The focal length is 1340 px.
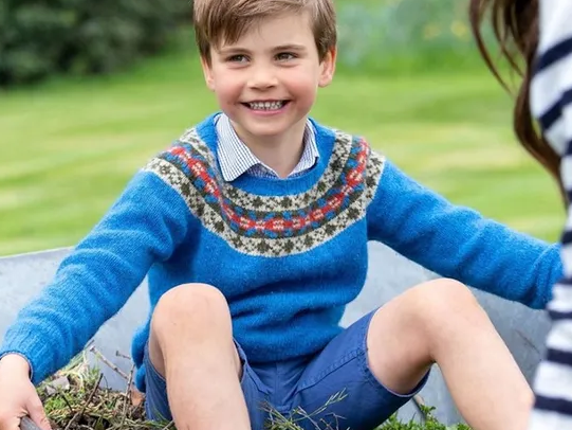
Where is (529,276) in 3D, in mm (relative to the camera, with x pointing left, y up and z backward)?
(-415, -106, -2283)

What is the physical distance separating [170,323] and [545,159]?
777mm

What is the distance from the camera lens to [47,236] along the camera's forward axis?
5205 mm

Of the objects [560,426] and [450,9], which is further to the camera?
[450,9]

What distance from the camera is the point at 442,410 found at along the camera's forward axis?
2.64 metres

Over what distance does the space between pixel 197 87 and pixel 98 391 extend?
287 inches

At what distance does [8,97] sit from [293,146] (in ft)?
26.1

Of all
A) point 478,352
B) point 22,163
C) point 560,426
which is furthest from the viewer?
point 22,163

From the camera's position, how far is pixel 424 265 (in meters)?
2.39

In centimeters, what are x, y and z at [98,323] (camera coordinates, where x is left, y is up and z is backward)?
(29, -17, -206)

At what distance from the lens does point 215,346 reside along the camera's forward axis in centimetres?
199

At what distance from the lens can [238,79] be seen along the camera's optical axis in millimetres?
2194

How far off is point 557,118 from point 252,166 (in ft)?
3.49

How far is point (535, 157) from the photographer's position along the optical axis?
1.41m

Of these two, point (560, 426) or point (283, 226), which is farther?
point (283, 226)

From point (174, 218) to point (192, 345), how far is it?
0.26 meters

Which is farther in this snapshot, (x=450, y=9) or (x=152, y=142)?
(x=450, y=9)

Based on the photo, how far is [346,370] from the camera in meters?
2.19

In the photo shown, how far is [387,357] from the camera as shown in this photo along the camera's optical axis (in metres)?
2.15

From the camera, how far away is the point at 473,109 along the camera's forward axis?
7.66 meters

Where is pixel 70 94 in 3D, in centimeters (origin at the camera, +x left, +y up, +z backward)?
(159, 88, -992)

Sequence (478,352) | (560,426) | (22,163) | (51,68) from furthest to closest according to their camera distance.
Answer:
(51,68), (22,163), (478,352), (560,426)

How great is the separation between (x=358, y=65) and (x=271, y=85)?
718cm
